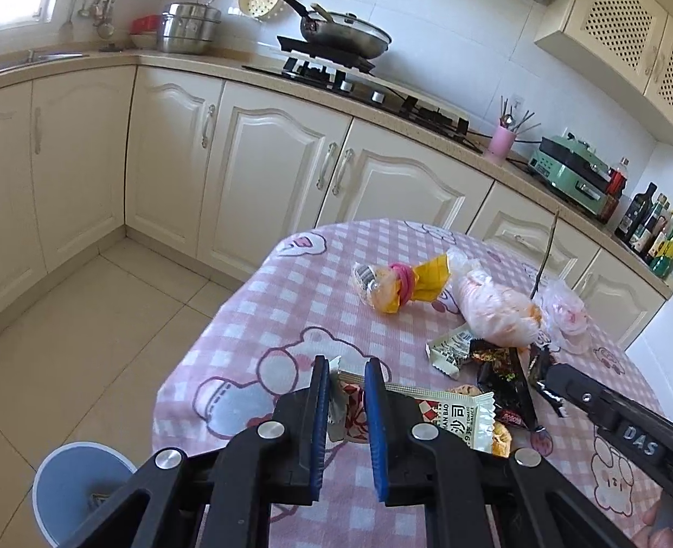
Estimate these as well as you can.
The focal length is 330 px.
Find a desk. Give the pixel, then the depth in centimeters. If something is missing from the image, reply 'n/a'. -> (290, 310), 23.3 centimetres
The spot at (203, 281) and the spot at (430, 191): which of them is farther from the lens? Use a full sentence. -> Of the spot at (203, 281) and the spot at (430, 191), the one with the larger depth is the spot at (203, 281).
